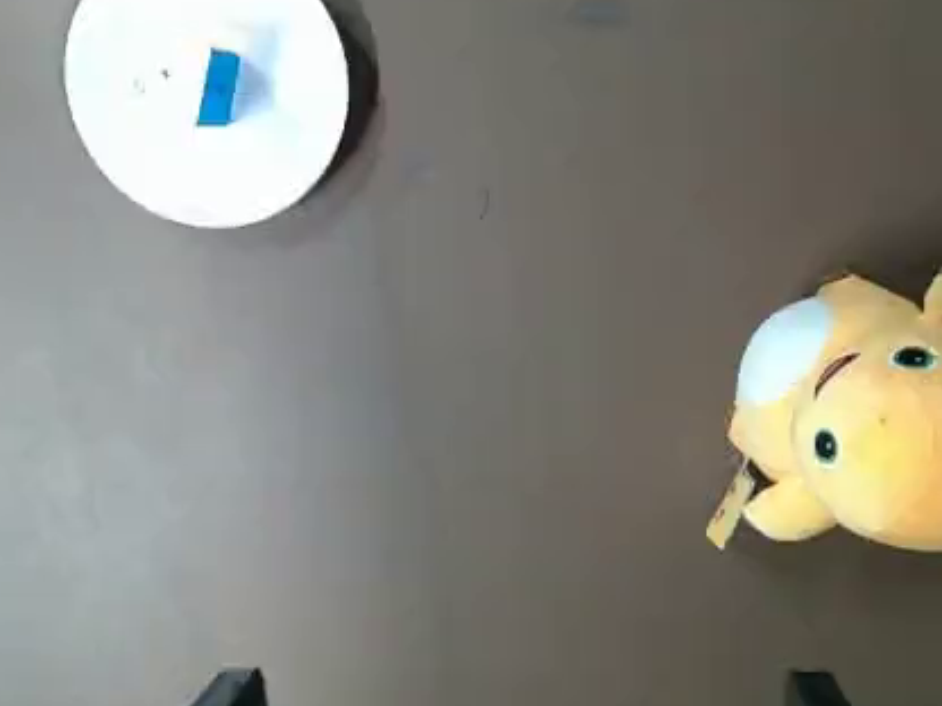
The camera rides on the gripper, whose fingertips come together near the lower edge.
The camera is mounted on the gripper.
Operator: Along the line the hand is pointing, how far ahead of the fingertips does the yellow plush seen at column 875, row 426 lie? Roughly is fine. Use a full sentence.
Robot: To be level with the yellow plush seen at column 875, row 426, the gripper must still advance 26 cm.
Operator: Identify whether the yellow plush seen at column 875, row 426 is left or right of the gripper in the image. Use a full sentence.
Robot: The side of the gripper that the yellow plush seen at column 875, row 426 is on is the right.
